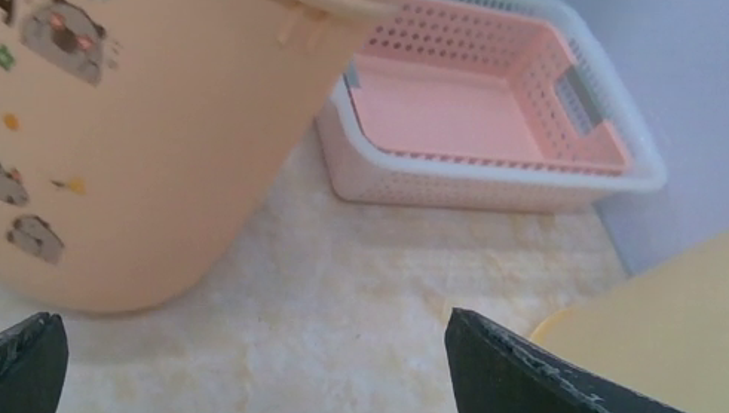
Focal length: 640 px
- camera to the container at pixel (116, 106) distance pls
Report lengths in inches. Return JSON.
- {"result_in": 11.4}
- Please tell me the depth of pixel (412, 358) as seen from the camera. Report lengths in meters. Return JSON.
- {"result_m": 0.537}
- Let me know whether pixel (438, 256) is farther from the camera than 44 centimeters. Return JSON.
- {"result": true}
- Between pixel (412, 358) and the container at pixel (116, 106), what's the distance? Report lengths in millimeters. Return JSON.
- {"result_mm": 339}
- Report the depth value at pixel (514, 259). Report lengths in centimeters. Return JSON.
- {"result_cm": 66.0}
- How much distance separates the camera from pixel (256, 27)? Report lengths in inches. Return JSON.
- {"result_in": 10.9}
